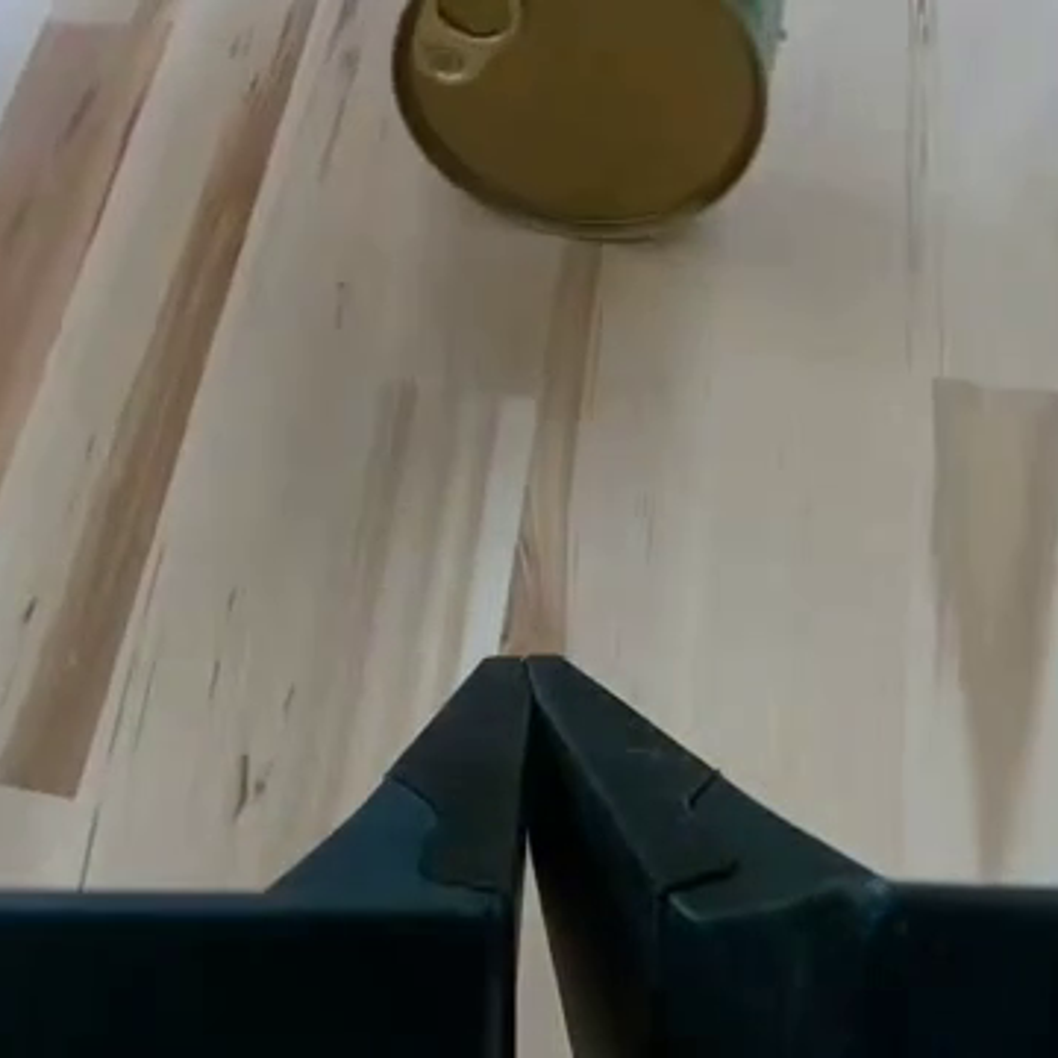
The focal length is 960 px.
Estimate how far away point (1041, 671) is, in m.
0.204
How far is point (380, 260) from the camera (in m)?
0.258
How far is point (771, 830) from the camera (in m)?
0.066
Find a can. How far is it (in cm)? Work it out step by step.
Location: (577, 101)
Edges: (404, 119), (765, 119)
Span in the image = 765 - 404 = 361 px
Real span: about 8.6 cm
Distance from the camera = focal length * real span / span in the image = 960 * 8.6 / 361 = 22.9 cm
